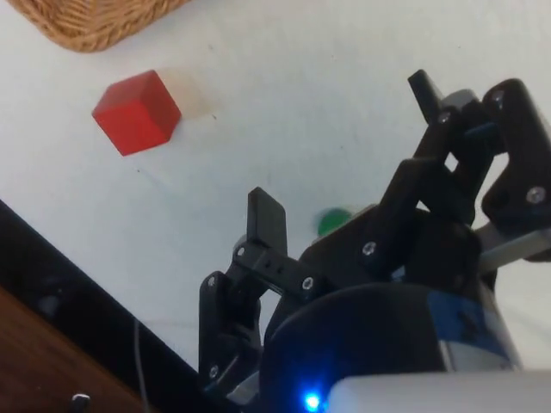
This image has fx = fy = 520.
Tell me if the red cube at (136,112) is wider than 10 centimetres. No.
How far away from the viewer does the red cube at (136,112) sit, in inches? ~17.3 inches.
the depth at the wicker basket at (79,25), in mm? ~395 millimetres.
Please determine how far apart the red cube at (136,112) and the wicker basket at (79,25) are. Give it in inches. ~3.0 inches.
